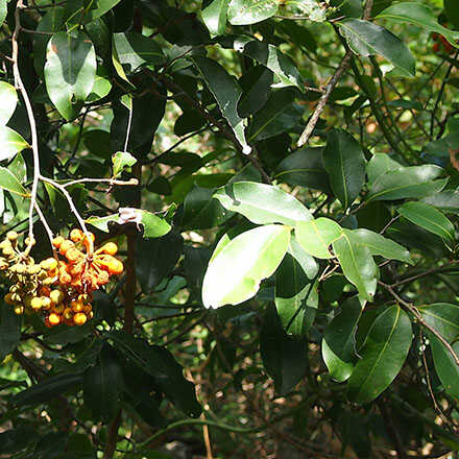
### How long do you think the green leaf at pixel (x=381, y=355) is, in cm?
8.9 cm

### What width must the gripper clear to close on the green leaf at pixel (x=381, y=355), in cm?
3.9 cm

### How far back from the lens is the green leaf at pixel (x=381, y=355), in cm?
103.0 cm

### the vine stem at pixel (x=365, y=5) vs the hanging fruit bunch at pixel (x=57, y=276), which is further away
The vine stem

### Width across the hanging fruit bunch at pixel (x=57, y=276), please. I need it in cm.
9.0 cm

